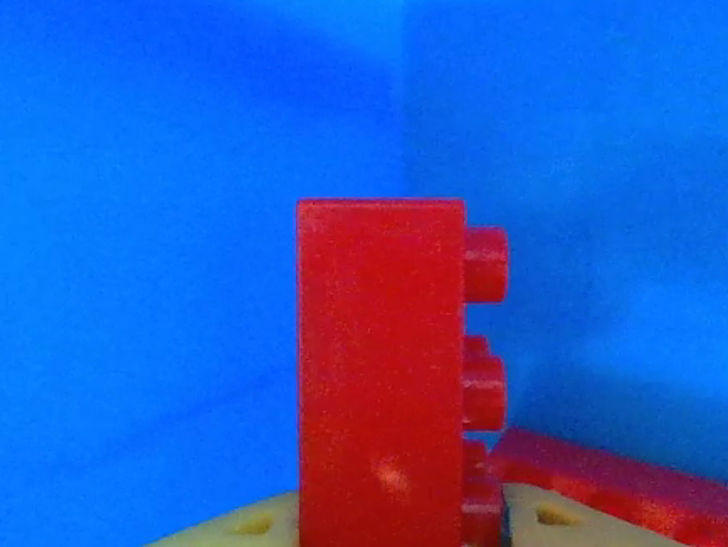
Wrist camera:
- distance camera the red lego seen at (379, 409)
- around 0.075 m
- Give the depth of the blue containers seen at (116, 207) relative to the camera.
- around 0.084 m
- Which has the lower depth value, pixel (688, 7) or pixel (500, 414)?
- pixel (500, 414)
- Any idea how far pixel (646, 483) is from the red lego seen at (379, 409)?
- around 0.072 m
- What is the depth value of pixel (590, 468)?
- around 0.125 m
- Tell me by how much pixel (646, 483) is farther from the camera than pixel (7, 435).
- around 0.048 m
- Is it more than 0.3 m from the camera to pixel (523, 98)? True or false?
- false
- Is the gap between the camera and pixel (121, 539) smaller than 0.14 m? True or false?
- true
